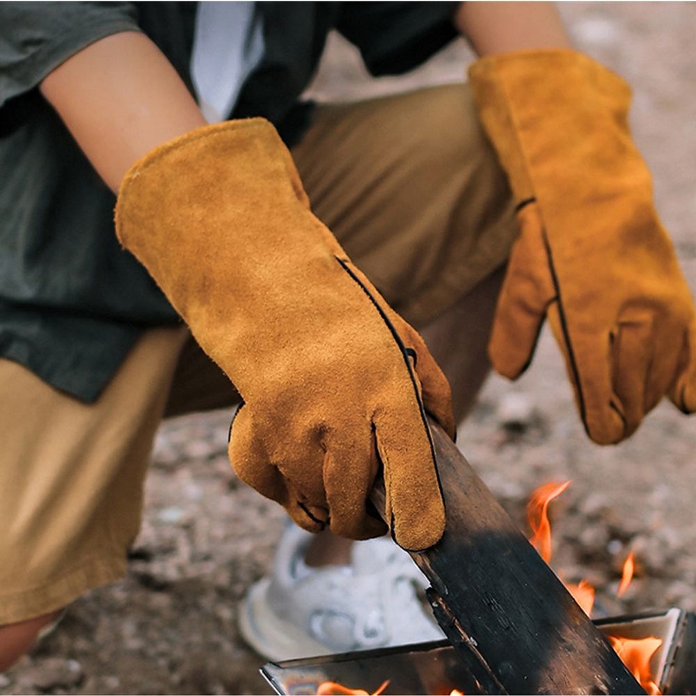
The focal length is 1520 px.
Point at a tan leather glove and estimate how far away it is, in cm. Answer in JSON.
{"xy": [290, 334], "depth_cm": 94.6}
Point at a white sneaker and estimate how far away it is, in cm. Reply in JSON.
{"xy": [335, 601], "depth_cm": 128.2}
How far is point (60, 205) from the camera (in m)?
1.107
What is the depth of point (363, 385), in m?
0.933
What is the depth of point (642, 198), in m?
1.141
